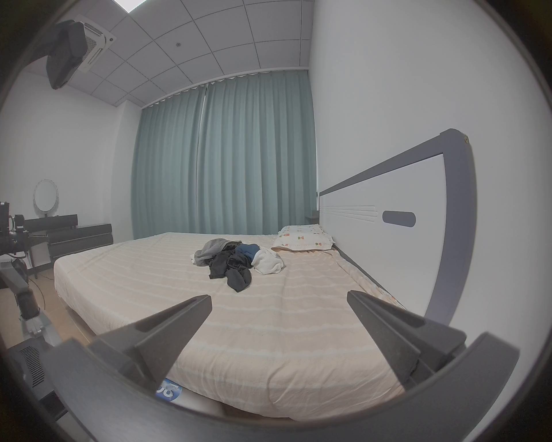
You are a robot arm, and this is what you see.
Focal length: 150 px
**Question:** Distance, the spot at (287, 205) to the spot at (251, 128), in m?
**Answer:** 1.20

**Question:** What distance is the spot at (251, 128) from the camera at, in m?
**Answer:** 1.85

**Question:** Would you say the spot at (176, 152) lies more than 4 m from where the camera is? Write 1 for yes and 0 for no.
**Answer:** 0

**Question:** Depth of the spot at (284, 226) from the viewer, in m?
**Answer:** 1.97

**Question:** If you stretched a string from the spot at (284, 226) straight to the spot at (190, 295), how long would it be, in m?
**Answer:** 1.58

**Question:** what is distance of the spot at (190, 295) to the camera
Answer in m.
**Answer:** 0.46

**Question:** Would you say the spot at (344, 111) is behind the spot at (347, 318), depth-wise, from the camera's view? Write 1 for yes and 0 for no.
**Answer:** 1

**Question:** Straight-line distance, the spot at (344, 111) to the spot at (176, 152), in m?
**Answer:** 2.40

